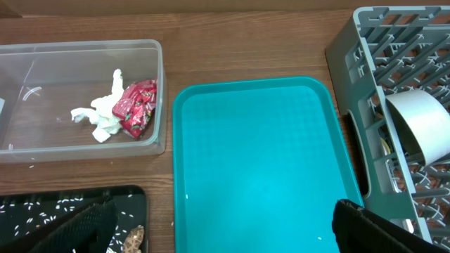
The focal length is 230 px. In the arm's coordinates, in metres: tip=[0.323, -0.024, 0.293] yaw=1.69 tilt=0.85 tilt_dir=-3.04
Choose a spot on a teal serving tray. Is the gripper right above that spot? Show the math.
Teal serving tray: pixel (264, 176)
Spot straight below the gripper: (219, 217)
Gap right in the image ≈ 0.076 m
Gap up in the image ≈ 0.066 m
Image right, in the arm's axes = (cos(yaw), sin(yaw)) = (cos(1.69), sin(1.69)) = (-0.119, 0.993)
Image up, in the arm's axes = (-sin(yaw), cos(yaw)) = (-0.993, -0.119)
Move = gap right × image right + gap up × image up = 0.076 × (-0.119, 0.993) + 0.066 × (-0.993, -0.119) = (-0.075, 0.068) m
New position = tip + move = (0.323, -0.024) + (-0.075, 0.068) = (0.248, 0.044) m
Length of the move = √((-0.075)² + 0.068²) = 0.101 m
Lined up (within 0.02 m)? 0.101 ≥ 0.02, so no
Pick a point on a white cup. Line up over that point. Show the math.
White cup: pixel (420, 117)
Spot straight below the gripper: (219, 217)
Gap right in the image ≈ 0.265 m
Gap up in the image ≈ 0.124 m
Image right, in the arm's axes = (cos(yaw), sin(yaw)) = (cos(1.69), sin(1.69)) = (-0.119, 0.993)
Image up, in the arm's axes = (-sin(yaw), cos(yaw)) = (-0.993, -0.119)
Move = gap right × image right + gap up × image up = 0.265 × (-0.119, 0.993) + 0.124 × (-0.993, -0.119) = (-0.155, 0.248) m
New position = tip + move = (0.323, -0.024) + (-0.155, 0.248) = (0.168, 0.224) m
Length of the move = √((-0.155)² + 0.248²) = 0.292 m
Lined up already (within 0.02 m)? 0.292 ≥ 0.02, so no
